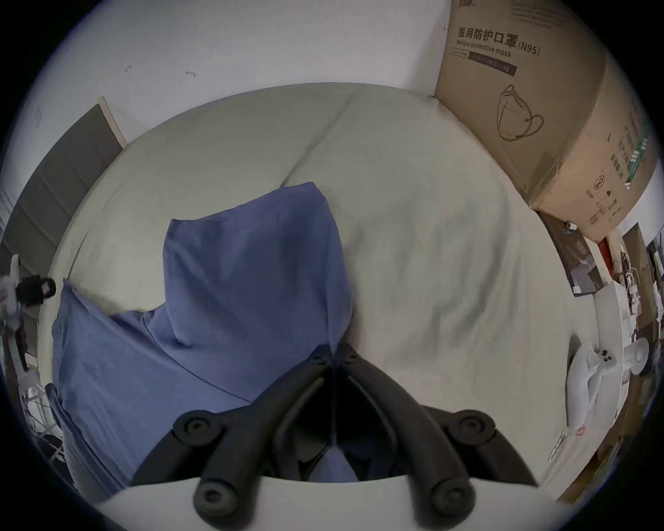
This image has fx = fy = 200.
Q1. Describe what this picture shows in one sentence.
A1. A black two-fingered gripper holds the edge of a blue piece of fabric lying on a pale, cloth-covered surface, with a cardboard box and assorted items off to the right.

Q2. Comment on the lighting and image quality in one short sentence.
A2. The scene is evenly lit and fairly clear, with wide-angle distortion and dark corners.

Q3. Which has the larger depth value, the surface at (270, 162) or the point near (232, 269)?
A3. The surface at (270, 162)

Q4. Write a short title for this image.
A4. Gripper Grasping Blue Fabric

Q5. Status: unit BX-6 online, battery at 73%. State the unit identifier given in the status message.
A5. BX-6

